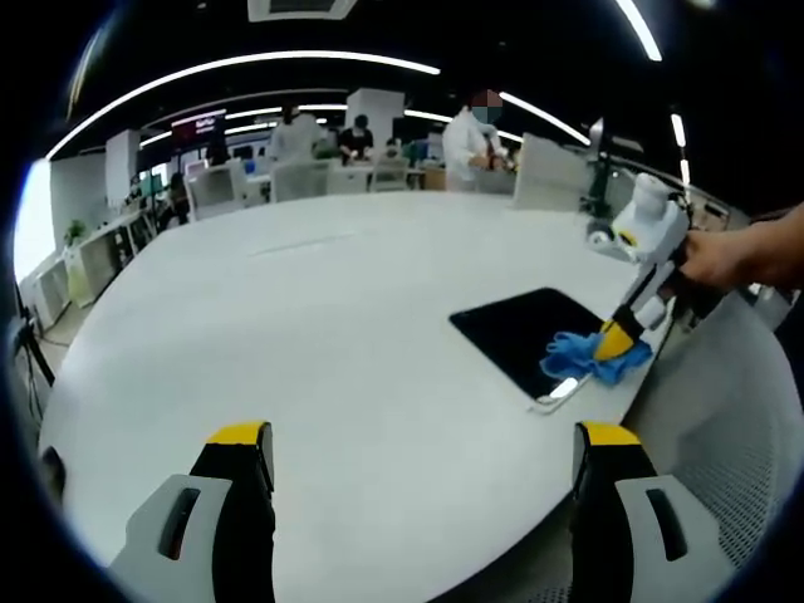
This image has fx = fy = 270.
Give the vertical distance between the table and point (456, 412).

0.0 centimetres

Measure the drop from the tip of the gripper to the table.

7.5 centimetres

